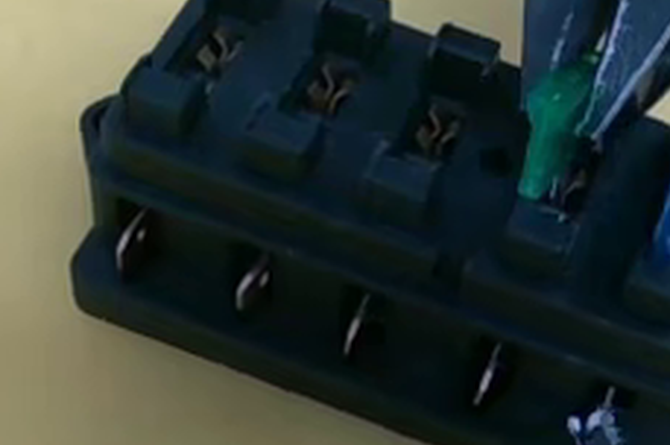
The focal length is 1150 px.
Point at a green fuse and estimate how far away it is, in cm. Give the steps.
Location: (557, 101)
Endpoints: (534, 196), (567, 66)
Size in pixels = sqrt((567 - 534)^2 + (196 - 66)^2) = 134 px
Physical size: about 1.6 cm
Depth = focal length * physical size / size in pixels = 1150 * 1.6 / 134 = 13.7 cm
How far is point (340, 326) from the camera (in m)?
0.147
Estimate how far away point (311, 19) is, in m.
0.148
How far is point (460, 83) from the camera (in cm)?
14.6
